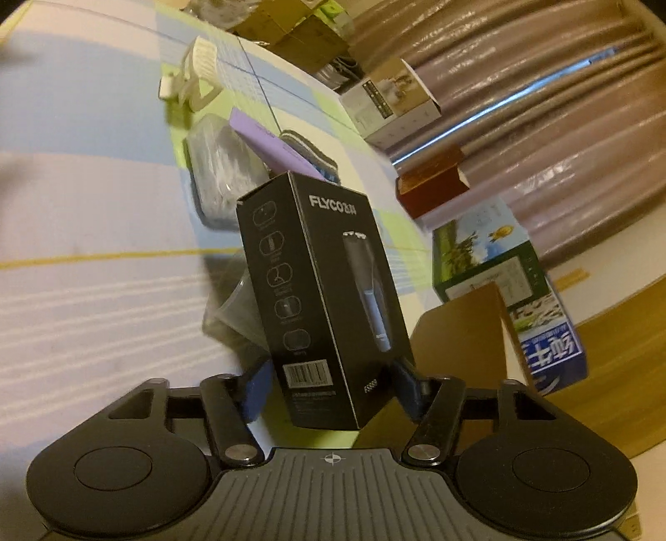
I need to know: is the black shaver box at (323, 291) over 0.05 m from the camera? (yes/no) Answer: yes
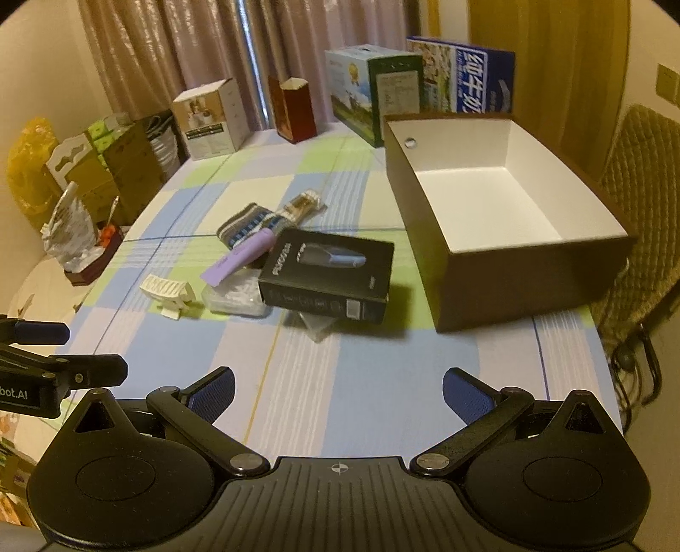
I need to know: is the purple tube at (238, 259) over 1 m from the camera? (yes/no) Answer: no
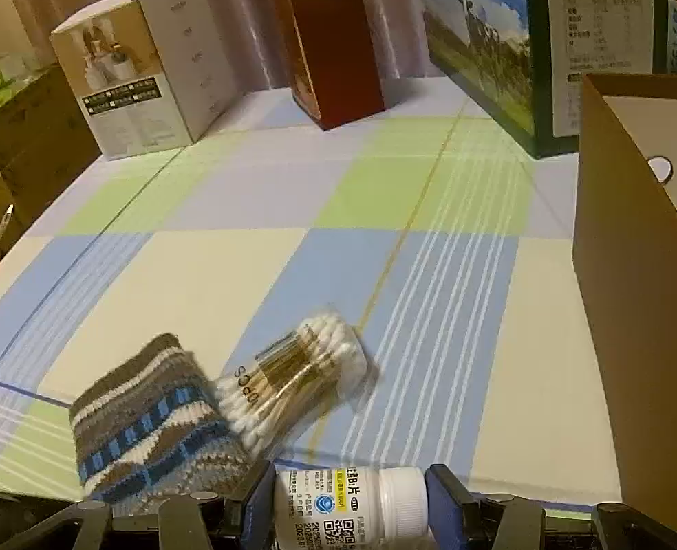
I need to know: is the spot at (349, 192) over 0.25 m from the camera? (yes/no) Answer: yes
